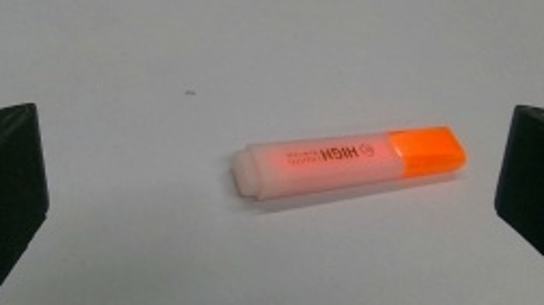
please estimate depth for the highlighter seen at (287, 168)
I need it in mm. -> 204 mm
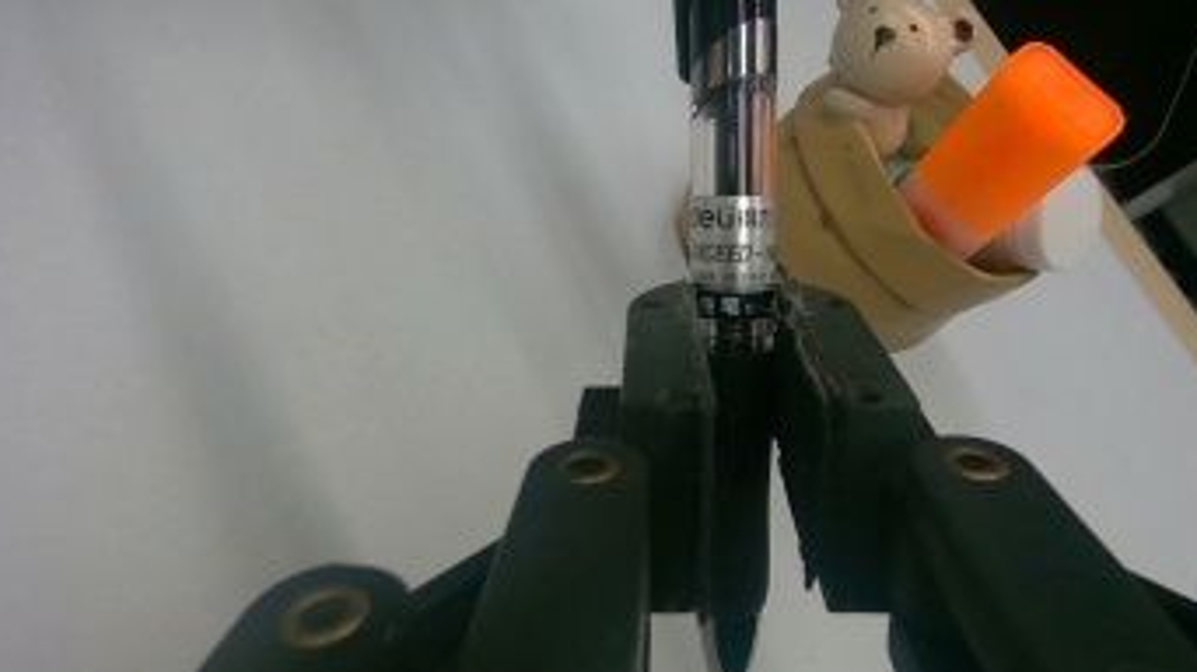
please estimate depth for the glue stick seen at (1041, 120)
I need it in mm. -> 143 mm
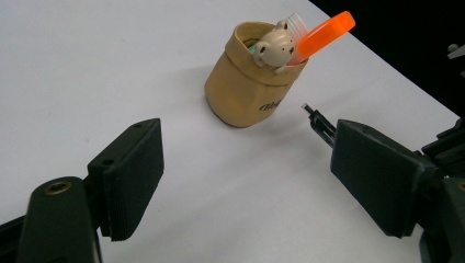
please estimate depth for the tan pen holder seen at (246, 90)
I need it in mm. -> 207 mm
